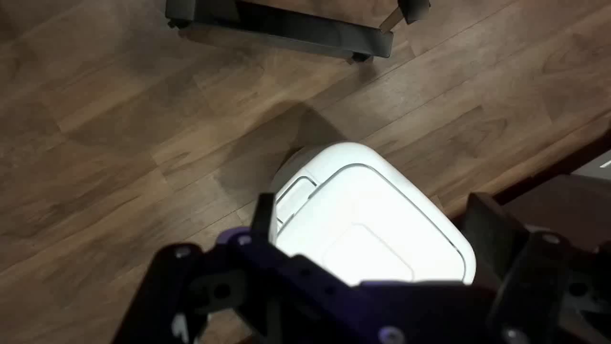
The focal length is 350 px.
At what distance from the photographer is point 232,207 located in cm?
120.2

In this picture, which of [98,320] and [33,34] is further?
[98,320]

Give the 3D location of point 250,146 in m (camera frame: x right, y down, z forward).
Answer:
(-0.191, -0.088, 1.182)

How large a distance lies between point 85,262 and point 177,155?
1.594ft

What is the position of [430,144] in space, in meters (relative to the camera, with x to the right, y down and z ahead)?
(0.428, -0.098, 1.215)

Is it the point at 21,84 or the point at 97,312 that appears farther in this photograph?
the point at 97,312

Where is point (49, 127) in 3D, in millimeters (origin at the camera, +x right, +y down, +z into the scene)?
(-821, -144, 1120)

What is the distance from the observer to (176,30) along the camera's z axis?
110.9cm

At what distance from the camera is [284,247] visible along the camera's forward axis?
0.595 m

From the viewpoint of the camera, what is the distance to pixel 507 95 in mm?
1212

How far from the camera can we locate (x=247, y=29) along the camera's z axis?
1004mm

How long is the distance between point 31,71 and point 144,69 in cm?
34.0

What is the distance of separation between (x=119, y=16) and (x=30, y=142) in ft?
1.613

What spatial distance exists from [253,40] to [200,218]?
0.618 meters

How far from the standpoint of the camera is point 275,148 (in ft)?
3.896

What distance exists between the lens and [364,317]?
0.074 m

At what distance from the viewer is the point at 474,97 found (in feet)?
3.949

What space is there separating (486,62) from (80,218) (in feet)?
4.800

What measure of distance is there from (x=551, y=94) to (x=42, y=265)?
183.6 cm

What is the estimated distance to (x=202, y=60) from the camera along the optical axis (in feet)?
3.706
